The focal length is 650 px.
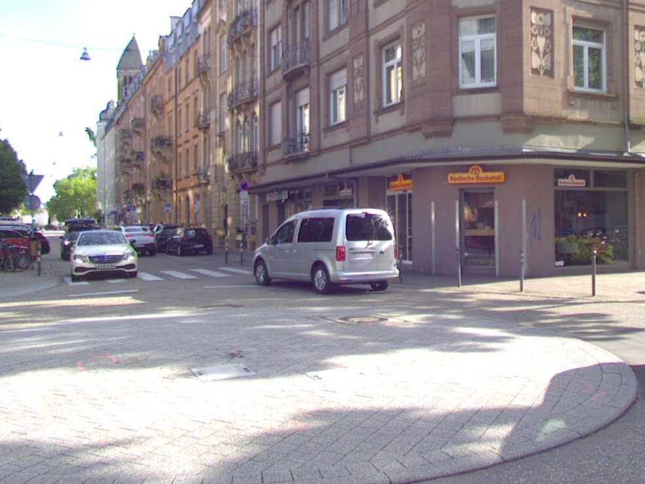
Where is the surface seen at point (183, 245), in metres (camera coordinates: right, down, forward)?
(-6.89, 0.18, 32.61)

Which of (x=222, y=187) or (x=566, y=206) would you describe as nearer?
(x=566, y=206)

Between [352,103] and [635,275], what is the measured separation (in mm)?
10741

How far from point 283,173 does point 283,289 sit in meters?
15.1

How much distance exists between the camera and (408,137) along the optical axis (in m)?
19.4

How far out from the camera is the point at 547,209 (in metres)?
17.4

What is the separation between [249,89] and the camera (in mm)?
34239

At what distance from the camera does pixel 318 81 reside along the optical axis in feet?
84.0

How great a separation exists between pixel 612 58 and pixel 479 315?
12.4 meters

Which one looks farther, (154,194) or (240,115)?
(154,194)

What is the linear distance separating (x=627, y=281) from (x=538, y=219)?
278 cm

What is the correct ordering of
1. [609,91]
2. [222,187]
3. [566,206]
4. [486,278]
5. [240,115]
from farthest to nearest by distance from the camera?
[222,187], [240,115], [566,206], [609,91], [486,278]

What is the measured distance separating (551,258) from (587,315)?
766cm

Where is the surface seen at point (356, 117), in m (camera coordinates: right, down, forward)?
(1.19, -4.21, 22.38)

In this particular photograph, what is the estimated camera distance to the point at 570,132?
17.8 m

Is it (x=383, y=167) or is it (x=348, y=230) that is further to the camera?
(x=383, y=167)

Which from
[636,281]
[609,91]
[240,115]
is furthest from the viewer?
[240,115]

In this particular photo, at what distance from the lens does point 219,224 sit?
40.5m

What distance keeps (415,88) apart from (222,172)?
23280 mm

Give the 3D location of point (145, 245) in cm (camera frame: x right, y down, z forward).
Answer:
(-888, 13, 3330)

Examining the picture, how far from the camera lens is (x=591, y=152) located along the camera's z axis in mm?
16390

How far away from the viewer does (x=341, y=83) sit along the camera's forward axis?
952 inches

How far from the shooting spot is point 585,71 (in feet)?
60.5
